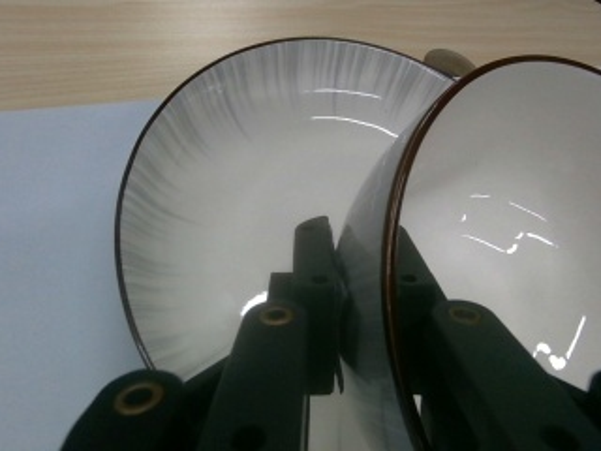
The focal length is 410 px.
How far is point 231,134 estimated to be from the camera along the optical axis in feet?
0.535

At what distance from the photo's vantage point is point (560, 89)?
0.097 meters

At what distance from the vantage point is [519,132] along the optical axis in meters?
0.106

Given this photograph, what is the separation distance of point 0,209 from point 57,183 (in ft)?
0.064

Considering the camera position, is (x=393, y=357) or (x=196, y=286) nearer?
(x=393, y=357)

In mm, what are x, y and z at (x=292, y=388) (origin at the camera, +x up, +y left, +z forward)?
(-21, 1, 52)

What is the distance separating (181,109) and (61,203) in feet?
0.179

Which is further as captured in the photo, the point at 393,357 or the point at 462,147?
the point at 462,147

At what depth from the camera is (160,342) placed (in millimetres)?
113

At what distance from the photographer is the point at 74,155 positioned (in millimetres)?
156

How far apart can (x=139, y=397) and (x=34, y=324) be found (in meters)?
0.095

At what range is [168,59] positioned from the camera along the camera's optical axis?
0.219 metres

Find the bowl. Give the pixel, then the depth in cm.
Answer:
[549,233], 12.5 cm

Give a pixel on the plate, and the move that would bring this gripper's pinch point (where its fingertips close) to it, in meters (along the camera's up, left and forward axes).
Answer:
(230, 198), offset (0.018, 0.039, 0.044)

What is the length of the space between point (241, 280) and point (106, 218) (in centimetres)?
5.4

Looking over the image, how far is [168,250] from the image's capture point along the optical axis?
0.135 metres

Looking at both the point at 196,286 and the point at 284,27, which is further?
the point at 284,27

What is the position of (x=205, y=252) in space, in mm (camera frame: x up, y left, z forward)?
(-10, 34, 146)

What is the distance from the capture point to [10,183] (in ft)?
0.476
